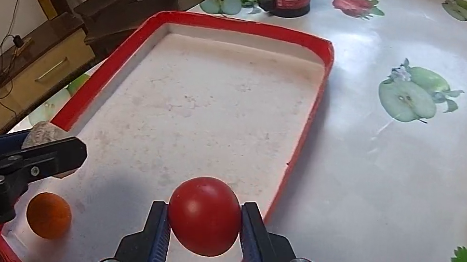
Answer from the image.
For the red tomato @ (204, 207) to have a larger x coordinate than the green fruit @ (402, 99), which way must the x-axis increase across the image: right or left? left
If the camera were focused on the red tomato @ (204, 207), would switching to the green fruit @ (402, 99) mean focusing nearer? no
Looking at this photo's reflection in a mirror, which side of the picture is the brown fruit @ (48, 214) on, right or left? right
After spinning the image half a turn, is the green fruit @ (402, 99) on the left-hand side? yes
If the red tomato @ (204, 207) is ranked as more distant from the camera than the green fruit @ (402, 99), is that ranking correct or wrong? wrong
